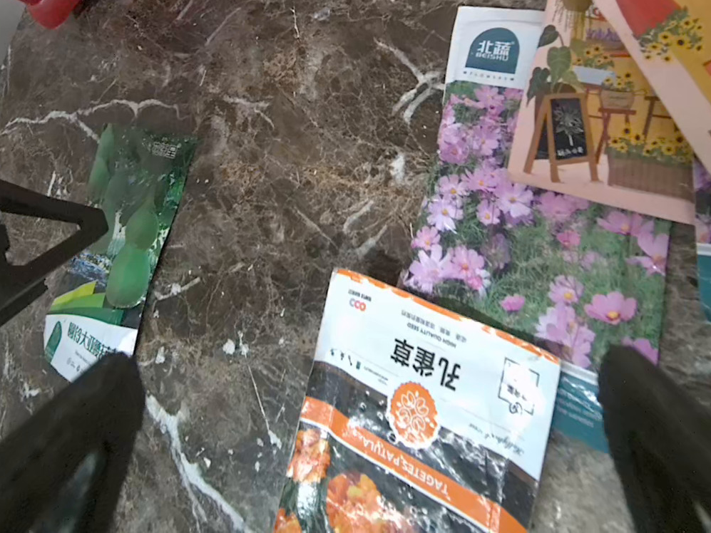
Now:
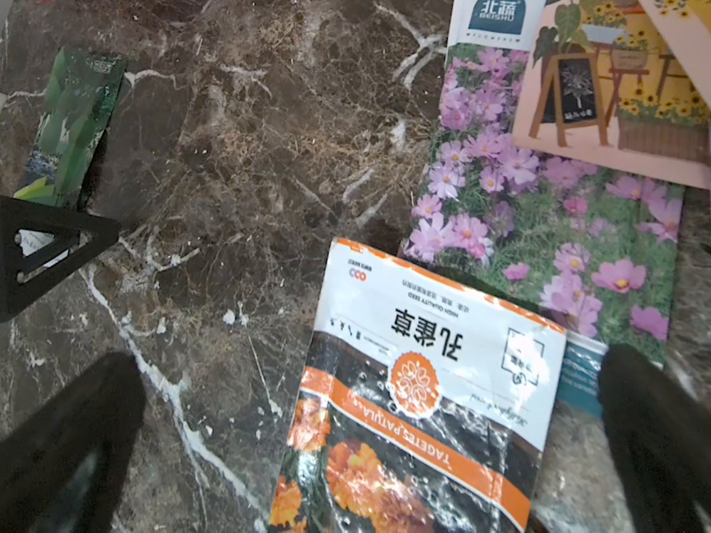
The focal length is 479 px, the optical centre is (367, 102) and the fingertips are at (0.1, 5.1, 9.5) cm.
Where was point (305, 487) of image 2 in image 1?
[304, 520]
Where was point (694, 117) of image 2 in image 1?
[678, 156]
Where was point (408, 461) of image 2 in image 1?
[407, 492]
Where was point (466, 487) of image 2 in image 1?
[464, 517]
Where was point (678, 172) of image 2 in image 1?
[664, 208]
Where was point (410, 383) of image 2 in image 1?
[409, 413]
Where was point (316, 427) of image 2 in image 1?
[315, 459]
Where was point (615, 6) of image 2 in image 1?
[603, 49]
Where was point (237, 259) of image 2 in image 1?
[237, 289]
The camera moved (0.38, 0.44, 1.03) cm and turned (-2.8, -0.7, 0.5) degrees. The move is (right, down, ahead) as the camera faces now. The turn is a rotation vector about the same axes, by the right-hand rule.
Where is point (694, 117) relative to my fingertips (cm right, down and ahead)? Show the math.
In image 1: (678, 156)
Lens distortion: small, but non-square pixels can throw off triangulation
Estimated depth ~ 18.0 cm
Right of the camera = (x - centre x) * depth / focal length = (694 - 367) * 18.0 / 479 = 12.3 cm
Down from the camera = (y - centre y) * depth / focal length = (117 - 102) * 18.0 / 479 = 0.6 cm
From the fingertips = (right, down, depth) - fingertips = (12.3, 0.6, 18.0) - (0.1, 5.1, 9.5) = (12.2, -4.5, 8.5) cm
Is that point where the fingertips would close? no
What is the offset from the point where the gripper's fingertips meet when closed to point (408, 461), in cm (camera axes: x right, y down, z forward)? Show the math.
In image 1: (407, 492)
Lens distortion: small
Corrected for the turn = (407, 492) rotated by (2.8, 0.7, -0.5) degrees = (414, 455)
Parallax in x = 414 - 408 = 6 px, too small to triangulate
Estimated depth ~ 20.3 cm
Right of the camera ~ 1.8 cm
Down from the camera ~ 14.2 cm
From the fingertips = (right, down, depth) - fingertips = (1.8, 14.2, 20.3) - (0.1, 5.1, 9.5) = (1.7, 9.1, 10.8) cm
Is that point where the fingertips would close? no
